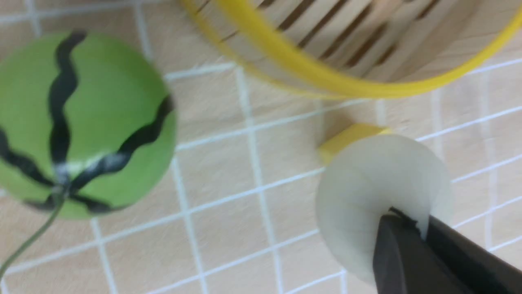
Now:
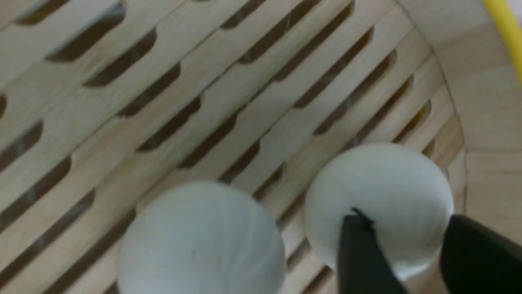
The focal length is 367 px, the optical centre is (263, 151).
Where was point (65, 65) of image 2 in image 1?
out of view
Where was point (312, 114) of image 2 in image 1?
out of view
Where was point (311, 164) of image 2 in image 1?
out of view
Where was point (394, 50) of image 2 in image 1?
out of view
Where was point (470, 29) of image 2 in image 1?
out of view
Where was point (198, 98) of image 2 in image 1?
out of view
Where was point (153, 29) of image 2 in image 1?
out of view
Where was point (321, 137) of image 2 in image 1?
out of view
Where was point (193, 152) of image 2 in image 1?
out of view
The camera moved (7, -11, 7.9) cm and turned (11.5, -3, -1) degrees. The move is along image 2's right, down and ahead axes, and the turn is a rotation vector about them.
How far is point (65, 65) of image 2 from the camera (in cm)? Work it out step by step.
In image 1: out of view, so can't triangulate
Depth ≈ 12.3 cm
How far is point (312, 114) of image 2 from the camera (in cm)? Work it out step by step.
In image 1: out of view, so can't triangulate
Depth ≈ 15.1 cm
